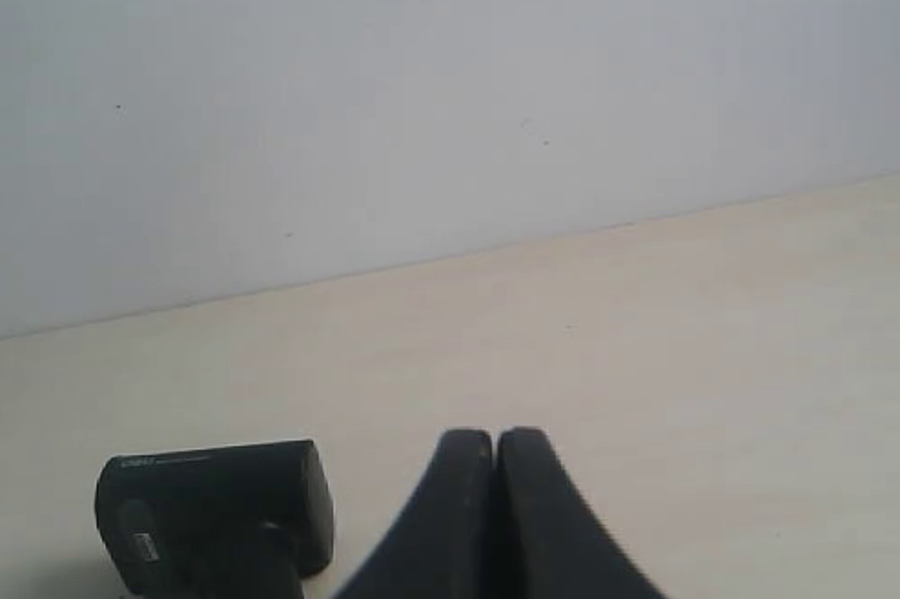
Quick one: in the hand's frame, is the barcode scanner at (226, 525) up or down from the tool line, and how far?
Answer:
177 mm down.
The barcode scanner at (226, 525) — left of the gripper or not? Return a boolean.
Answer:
true
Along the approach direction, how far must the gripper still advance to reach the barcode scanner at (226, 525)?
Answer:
224 mm.
